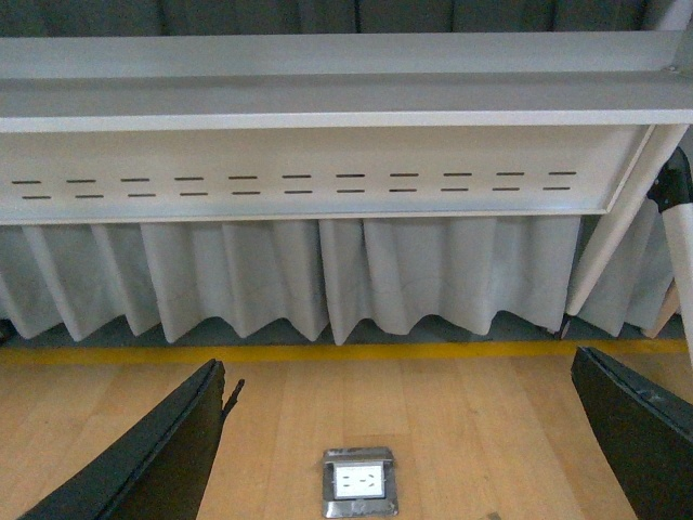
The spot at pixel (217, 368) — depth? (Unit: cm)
9.5
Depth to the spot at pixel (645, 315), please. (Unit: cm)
92.5
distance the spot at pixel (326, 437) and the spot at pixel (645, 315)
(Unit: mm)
729
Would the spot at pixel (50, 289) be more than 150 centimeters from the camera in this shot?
nope
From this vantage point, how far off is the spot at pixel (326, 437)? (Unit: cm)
77.0
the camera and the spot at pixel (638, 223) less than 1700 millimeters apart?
yep
